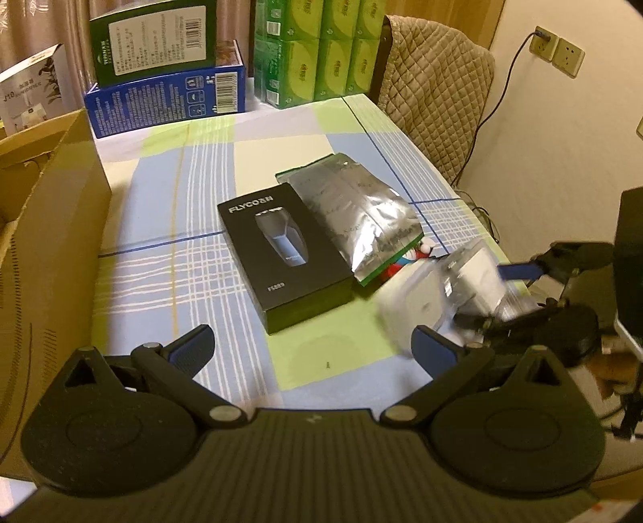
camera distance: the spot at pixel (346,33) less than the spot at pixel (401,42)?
Yes.

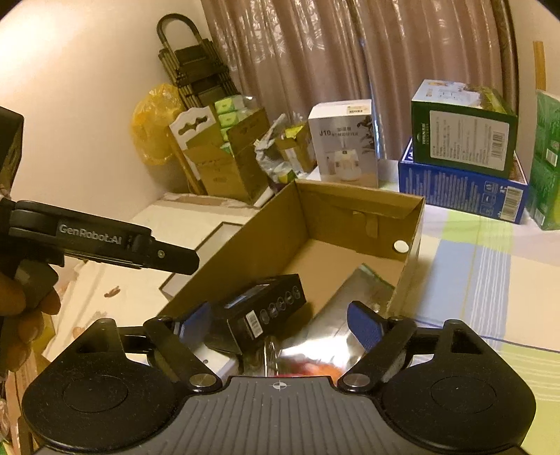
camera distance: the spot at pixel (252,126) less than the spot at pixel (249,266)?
No.

